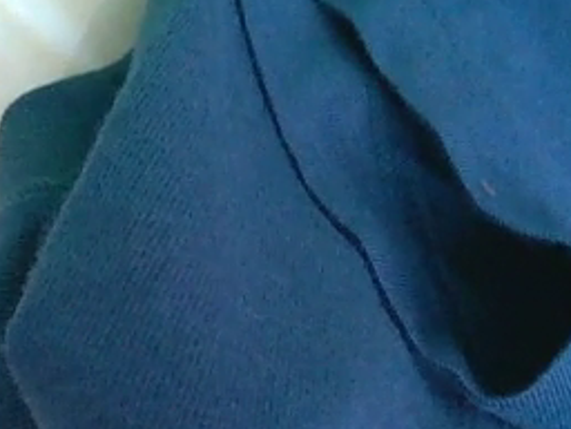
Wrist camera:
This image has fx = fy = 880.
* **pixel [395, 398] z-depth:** 15 cm
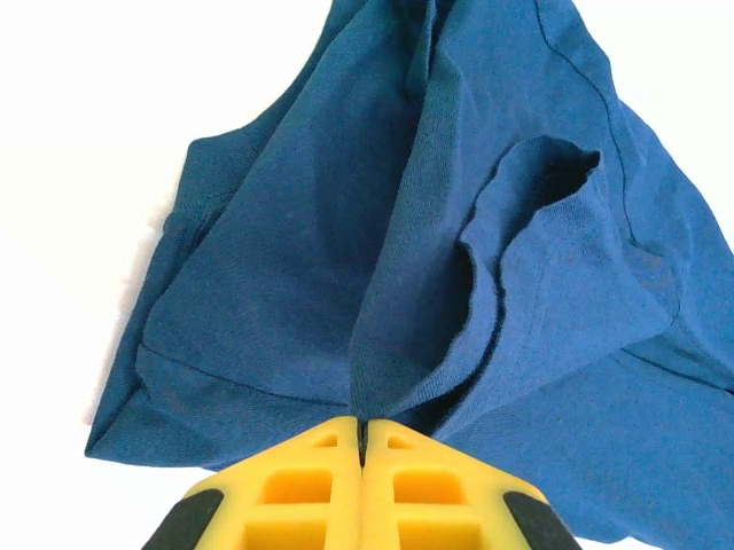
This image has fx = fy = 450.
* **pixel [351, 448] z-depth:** 8 cm
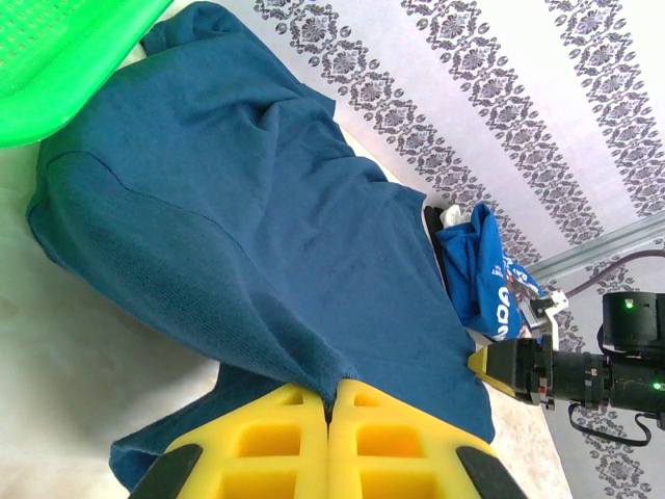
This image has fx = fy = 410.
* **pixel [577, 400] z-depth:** 45 cm
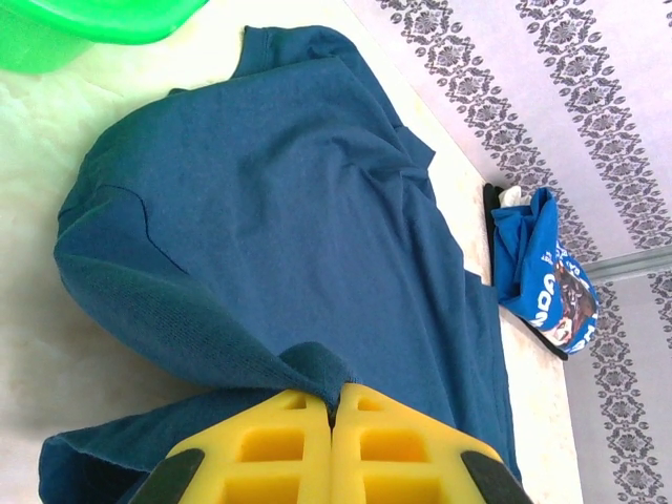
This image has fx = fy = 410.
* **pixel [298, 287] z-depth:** 32 cm
